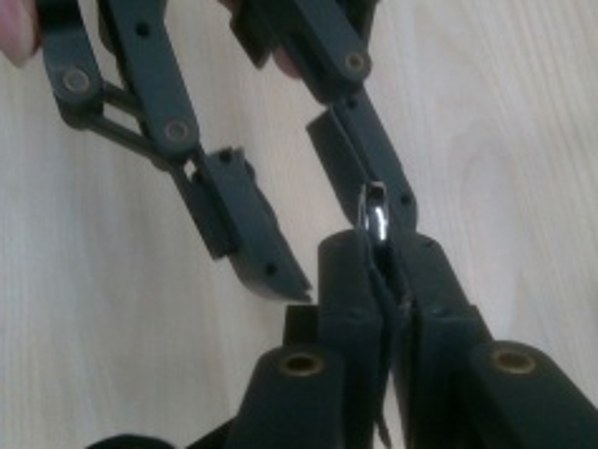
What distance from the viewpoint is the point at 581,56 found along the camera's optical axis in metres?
0.29

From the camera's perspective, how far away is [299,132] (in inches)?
11.42

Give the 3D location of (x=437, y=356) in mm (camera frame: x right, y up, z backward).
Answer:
(19, -18, -75)

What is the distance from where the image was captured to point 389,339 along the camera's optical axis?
0.09 meters

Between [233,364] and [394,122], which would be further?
[394,122]

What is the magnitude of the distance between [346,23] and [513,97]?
18.1cm

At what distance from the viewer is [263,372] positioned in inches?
2.67

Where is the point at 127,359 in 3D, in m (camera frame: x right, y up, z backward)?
(-0.082, -0.065, -0.266)

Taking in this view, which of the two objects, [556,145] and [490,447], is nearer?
[490,447]

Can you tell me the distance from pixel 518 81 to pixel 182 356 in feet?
0.74

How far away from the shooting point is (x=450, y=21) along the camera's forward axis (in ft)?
0.99

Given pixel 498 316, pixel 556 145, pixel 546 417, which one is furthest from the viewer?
pixel 556 145

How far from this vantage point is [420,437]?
0.08 m

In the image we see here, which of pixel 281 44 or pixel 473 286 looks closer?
pixel 281 44

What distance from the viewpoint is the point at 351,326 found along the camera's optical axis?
0.253ft

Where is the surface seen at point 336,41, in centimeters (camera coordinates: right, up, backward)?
(1.0, 4.6, -13.9)

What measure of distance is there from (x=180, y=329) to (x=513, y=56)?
0.23m

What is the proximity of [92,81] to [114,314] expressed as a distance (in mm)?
174

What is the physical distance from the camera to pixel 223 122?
0.963 feet

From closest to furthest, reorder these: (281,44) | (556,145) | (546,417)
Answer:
1. (546,417)
2. (281,44)
3. (556,145)

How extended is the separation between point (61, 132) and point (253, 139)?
0.334 ft

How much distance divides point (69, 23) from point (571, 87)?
260 mm

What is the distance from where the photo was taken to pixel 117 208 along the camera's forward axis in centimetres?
28.5
